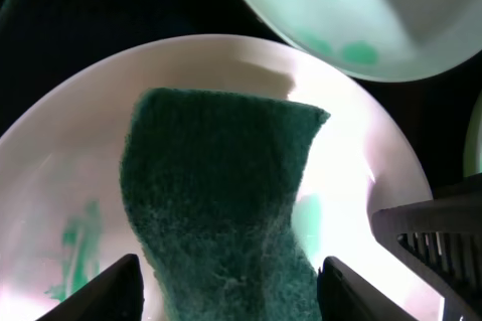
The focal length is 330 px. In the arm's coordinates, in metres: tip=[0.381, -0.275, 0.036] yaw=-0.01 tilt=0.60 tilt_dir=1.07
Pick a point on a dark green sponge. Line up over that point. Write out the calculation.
Dark green sponge: at (218, 207)
Where the gripper would land: (225, 271)
Error right in the picture ≈ -0.002 m
Error up in the picture ≈ 0.019 m
Picture right, in the arm's axes = (cos(yaw), sin(yaw)) = (cos(-0.01), sin(-0.01)) = (1.000, -0.010)
Picture up, in the arm's axes = (-sin(yaw), cos(yaw)) = (0.010, 1.000)
Move = error right × picture right + error up × picture up = -0.002 × (1.000, -0.010) + 0.019 × (0.010, 1.000) = (-0.002, 0.019) m
New position = tip + move = (0.381, -0.275) + (-0.002, 0.019) = (0.379, -0.256) m
Distance to move = √((-0.002)² + 0.019²) = 0.019 m
Already lined up (within 0.02 m)? 0.019 < 0.02, so yes
